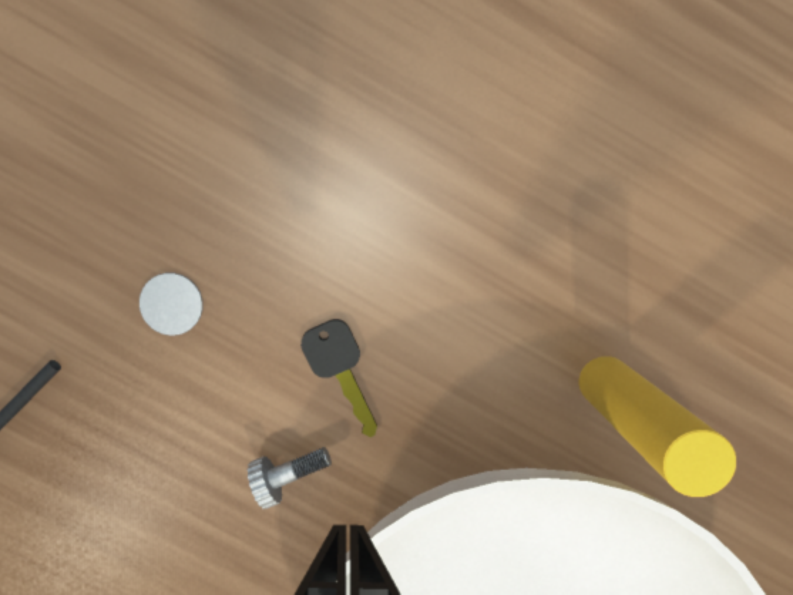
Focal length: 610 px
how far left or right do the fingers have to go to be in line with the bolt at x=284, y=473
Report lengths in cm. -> The horizontal offset in the image from the tool tip to the bolt at x=284, y=473 is 2.6cm left.
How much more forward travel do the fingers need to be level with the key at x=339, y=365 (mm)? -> The forward offset of the key at x=339, y=365 from the gripper's fingertips along the gripper's axis is 85mm.
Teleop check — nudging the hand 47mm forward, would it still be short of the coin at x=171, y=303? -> Yes
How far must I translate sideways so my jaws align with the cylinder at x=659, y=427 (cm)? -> To be in line with the cylinder at x=659, y=427, the fingertips should slide 9.4cm right.
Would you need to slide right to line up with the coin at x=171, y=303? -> No
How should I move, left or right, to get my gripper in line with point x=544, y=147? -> From the hand's current position, point x=544, y=147 is to the right.
